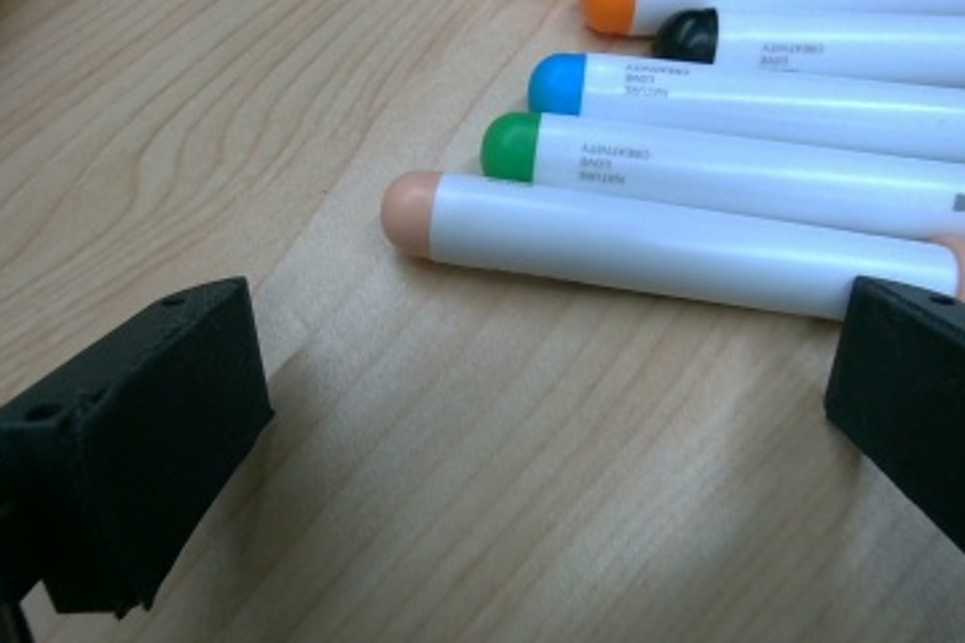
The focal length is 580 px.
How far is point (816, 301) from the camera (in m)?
0.089
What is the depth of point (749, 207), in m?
0.096
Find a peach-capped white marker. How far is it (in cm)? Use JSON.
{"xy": [666, 245], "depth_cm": 9.3}
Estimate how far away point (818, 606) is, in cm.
8.6
